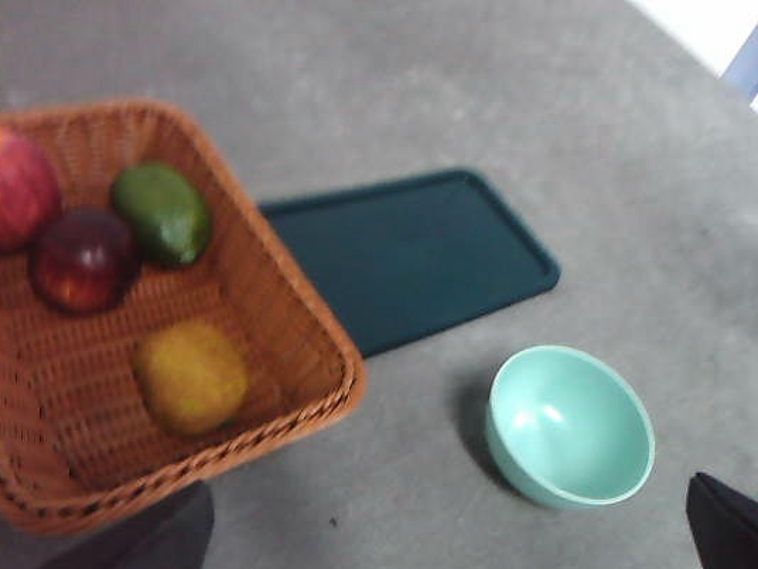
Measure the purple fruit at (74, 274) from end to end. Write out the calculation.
Physical size ≈ 6.4 cm
Endpoints: (52, 305), (117, 218)
Size in the image = √((117 - 52)² + (305 - 218)²) = 109 px
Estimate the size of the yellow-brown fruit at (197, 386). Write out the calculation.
Physical size ≈ 6.4 cm
Endpoints: (168, 328), (218, 426)
Size in the image = √((218 - 168)² + (426 - 328)²) = 110 px
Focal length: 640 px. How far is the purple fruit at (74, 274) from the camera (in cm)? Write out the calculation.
Distance from the camera = focal length × physical size / size in the image = 640 × 6.4 / 109 = 37.6 cm
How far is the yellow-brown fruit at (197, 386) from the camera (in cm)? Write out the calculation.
Distance from the camera = focal length × physical size / size in the image = 640 × 6.4 / 110 = 37.2 cm
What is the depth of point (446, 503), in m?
0.427
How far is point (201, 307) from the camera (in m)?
0.444
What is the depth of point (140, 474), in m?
0.365
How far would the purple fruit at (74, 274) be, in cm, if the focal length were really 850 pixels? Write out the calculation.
Distance from the camera = focal length × physical size / size in the image = 850 × 6.4 / 109 = 49.9 cm
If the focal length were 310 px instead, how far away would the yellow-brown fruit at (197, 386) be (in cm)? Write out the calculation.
Distance from the camera = focal length × physical size / size in the image = 310 × 6.4 / 110 = 18.0 cm
